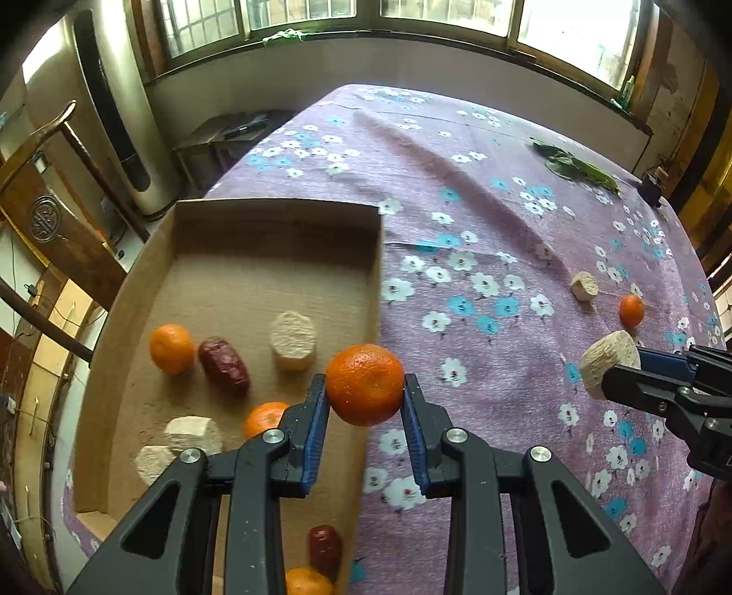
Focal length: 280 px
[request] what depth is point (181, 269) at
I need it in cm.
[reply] Seen from the camera, point (181, 269) lies at a depth of 22.1 cm.
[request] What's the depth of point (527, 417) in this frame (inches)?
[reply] From the viewpoint of this photo, point (527, 417) is 6.7 in away.
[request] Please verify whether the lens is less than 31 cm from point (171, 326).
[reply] Yes
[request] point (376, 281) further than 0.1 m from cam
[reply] Yes
